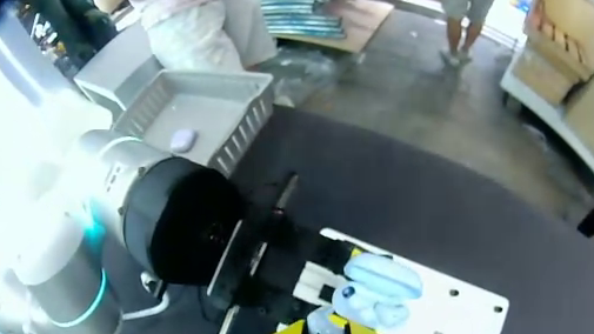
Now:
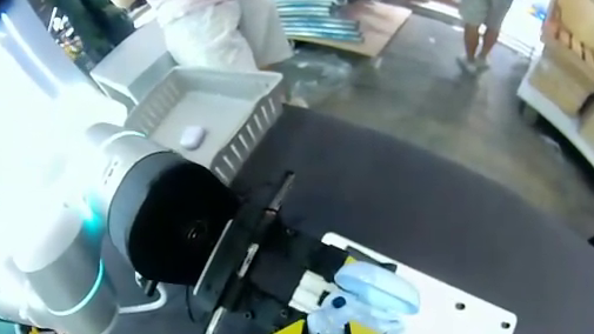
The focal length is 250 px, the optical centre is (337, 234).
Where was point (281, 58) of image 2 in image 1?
[266, 57]
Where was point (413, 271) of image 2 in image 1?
[408, 261]
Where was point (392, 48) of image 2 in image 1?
[374, 44]
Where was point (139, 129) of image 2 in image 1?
[131, 134]
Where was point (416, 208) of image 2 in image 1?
[408, 202]
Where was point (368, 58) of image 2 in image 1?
[351, 54]
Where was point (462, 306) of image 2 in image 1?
[456, 292]
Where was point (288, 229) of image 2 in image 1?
[296, 227]
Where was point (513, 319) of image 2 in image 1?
[505, 303]
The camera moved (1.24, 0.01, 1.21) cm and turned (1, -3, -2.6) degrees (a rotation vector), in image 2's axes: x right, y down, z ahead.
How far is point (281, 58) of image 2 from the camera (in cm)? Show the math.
In image 1: (266, 57)
Lens distortion: too large to triangulate
Depth by eye: about 73.6 cm
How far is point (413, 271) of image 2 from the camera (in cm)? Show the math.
In image 1: (408, 261)
Lens distortion: small
With the camera's turn undone = (408, 261) rotated by (-1, 3, 2.6) degrees = (421, 269)
Parallax in x = 421 - 413 = 8 px, too small to triangulate
Depth by eye: about 30.0 cm
